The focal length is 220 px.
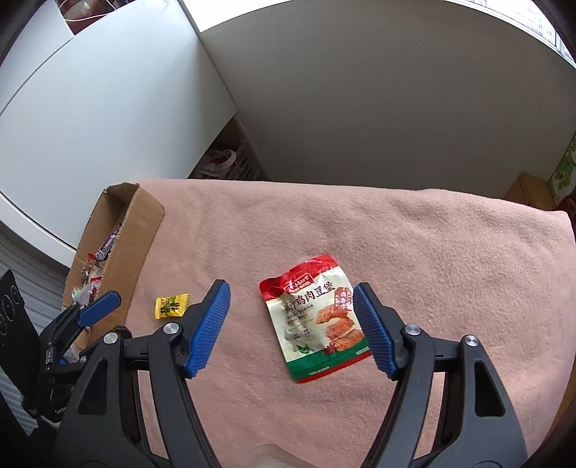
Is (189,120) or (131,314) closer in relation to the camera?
(131,314)

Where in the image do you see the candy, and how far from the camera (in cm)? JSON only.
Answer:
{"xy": [171, 306], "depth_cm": 21.0}

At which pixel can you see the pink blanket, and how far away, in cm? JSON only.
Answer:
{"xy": [432, 252], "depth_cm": 16.4}

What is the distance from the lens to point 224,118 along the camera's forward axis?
630mm

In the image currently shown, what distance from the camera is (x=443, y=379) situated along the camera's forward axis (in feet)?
0.37

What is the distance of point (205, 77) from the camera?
1.656 ft

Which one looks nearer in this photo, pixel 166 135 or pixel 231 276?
pixel 231 276

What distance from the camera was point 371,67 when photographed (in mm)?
392

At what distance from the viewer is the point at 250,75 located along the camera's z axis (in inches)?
20.55

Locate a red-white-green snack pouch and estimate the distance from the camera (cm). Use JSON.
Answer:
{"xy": [315, 320], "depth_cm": 16.1}

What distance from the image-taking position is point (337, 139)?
644mm

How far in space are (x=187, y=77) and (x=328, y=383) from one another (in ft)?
2.25

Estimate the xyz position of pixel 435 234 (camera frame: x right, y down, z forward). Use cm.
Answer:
(13.4, 0.6, 17.0)

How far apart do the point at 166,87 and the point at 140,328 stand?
0.53 metres

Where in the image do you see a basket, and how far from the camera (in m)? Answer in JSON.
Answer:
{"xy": [244, 163], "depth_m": 0.810}

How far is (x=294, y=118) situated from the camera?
0.63 metres

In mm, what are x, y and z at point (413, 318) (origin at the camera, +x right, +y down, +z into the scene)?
(100, 73, 147)

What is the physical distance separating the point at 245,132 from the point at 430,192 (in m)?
0.72

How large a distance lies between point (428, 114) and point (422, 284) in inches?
19.65

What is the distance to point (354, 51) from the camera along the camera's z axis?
372mm

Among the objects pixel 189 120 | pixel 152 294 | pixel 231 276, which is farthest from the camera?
pixel 189 120
